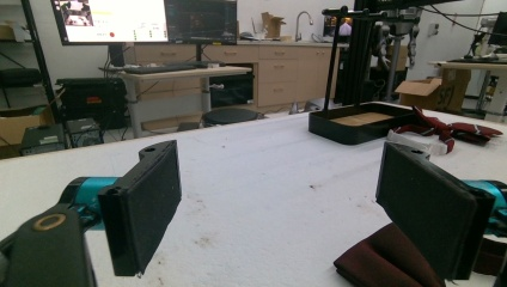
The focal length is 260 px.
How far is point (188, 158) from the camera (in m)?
0.34
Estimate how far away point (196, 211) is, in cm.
22.9
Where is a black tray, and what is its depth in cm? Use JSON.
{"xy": [349, 134], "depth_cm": 38.1}
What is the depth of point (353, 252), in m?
0.17
